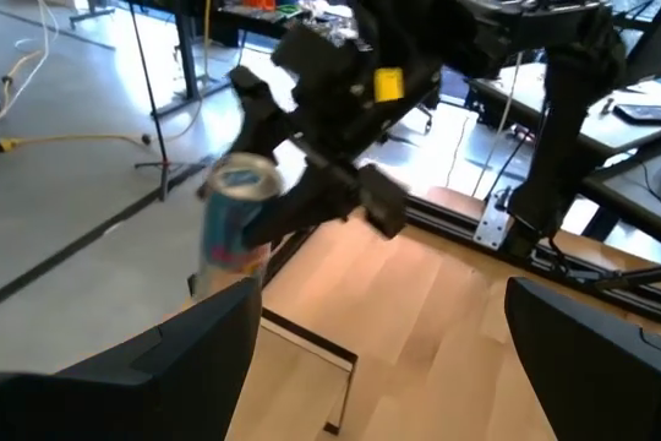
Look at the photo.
### What left-right shift would put the TCP in line with the blue-and-silver can? Give it in cm. Just the number. Count right as positive.
-8

### Please estimate how far the blue-and-silver can lies ahead of the gripper tips along its pointing axis. Give it in cm. Just the number.
17

